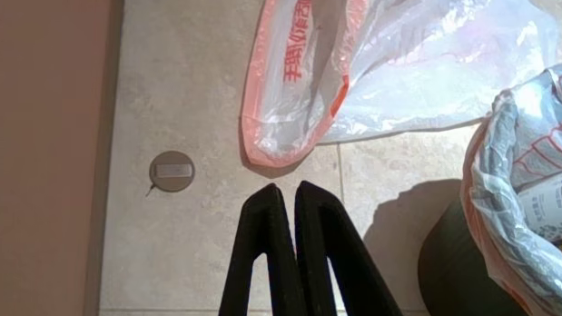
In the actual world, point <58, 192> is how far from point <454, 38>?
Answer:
0.605 m
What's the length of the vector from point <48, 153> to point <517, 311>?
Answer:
0.458 m
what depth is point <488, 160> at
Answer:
0.481 m
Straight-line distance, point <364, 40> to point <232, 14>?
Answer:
0.212 m
